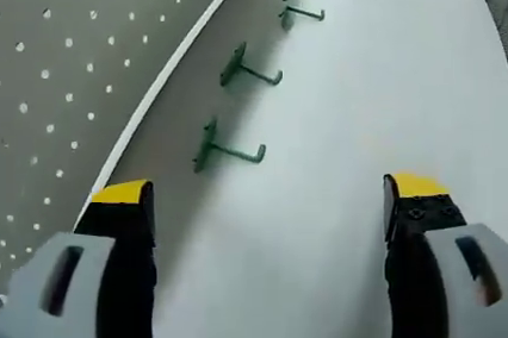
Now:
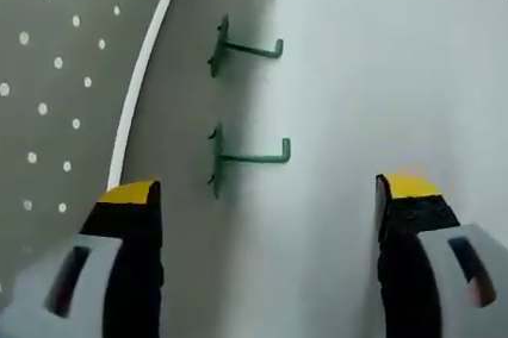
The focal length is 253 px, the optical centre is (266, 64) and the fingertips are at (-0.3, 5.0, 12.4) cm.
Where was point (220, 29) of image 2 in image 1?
[236, 51]
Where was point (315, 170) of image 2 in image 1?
[280, 175]
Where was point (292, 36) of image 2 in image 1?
[294, 70]
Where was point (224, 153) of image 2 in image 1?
[213, 143]
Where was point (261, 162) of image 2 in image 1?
[239, 157]
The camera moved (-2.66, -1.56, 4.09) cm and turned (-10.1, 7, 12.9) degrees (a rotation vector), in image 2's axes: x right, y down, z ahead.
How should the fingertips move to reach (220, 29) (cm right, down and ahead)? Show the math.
Same point in image 1: (236, 51)
Lens distortion: small
Without the rotation = (236, 51) rotated by (10.1, -7, -12.9) degrees = (196, 16)
Disparity in x = 196 - 220 = -24 px
Pixels from centre = 196 - 266 = -70 px
Depth = (focal length * move right - pixels from centre * move ahead) / disparity = (253 * (-2.66) - (-70) * 4.09) / (-24) = (-672.98 - (-286.3)) / (-24) = -386.68 / (-24) = 16.1 cm
Right of the camera = (x - centre x) * depth / focal length = (220 - 266) * 16.1 / 253 = -2.9 cm
Down from the camera = (y - centre y) * depth / focal length = (29 - 64) * 16.1 / 253 = -2.2 cm
From the fingertips = (right, down, depth) - fingertips = (-2.9, -2.2, 16.1) - (-0.3, 5.0, 12.4) = (-2.6, -7.2, 3.7) cm
If I closed now, would that point be between the fingertips? no
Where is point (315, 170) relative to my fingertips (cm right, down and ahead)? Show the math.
Same point in image 1: (280, 175)
Lens distortion: small
Without the rotation = (280, 175) rotated by (10.1, -7, -12.9) degrees = (267, 123)
Disparity in x = 267 - 315 = -48 px
Pixels from centre = 267 - 266 = 1 px
Depth = (focal length * move right - pixels from centre * move ahead) / disparity = (253 * (-2.66) - 1 * 4.09) / (-48) = (-672.98 - 4.09) / (-48) = -677.07 / (-48) = 14.1 cm
Right of the camera: about 2.9 cm
Down from the camera: about 6.4 cm
From the fingertips = (right, down, depth) - fingertips = (2.9, 6.4, 14.1) - (-0.3, 5.0, 12.4) = (3.2, 1.4, 1.7) cm
If I closed now, would that point be between the fingertips? no
